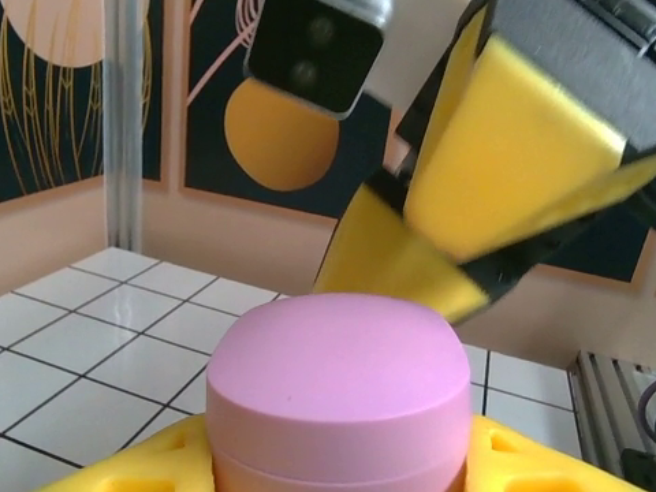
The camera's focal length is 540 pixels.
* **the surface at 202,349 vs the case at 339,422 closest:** the case at 339,422
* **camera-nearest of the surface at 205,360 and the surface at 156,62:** the surface at 205,360
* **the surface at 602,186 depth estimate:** 0.106 m
